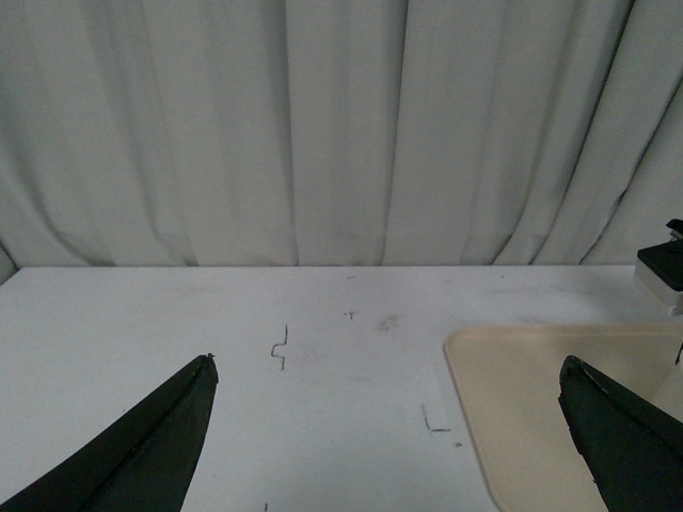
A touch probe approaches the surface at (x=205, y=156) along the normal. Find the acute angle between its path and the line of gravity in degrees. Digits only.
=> 83
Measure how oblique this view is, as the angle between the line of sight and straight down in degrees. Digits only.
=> 60
